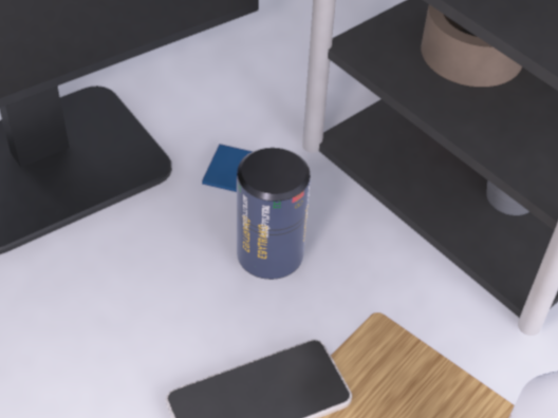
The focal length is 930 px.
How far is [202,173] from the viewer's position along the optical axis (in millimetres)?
996

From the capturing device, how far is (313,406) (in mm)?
804

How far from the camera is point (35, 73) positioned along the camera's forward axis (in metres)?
0.898

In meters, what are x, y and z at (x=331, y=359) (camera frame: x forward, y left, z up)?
(0.837, -0.047, -0.136)

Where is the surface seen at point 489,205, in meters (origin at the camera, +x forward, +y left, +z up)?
(0.966, -0.220, 0.004)

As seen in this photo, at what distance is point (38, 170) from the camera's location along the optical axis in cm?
97.7

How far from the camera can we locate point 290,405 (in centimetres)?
80.4

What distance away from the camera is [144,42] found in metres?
0.952

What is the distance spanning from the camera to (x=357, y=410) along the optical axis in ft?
2.667

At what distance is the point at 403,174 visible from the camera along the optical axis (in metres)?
0.991

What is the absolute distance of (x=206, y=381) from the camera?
2.684ft

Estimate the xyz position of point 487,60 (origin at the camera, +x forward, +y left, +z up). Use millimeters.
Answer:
(867, -196, 139)
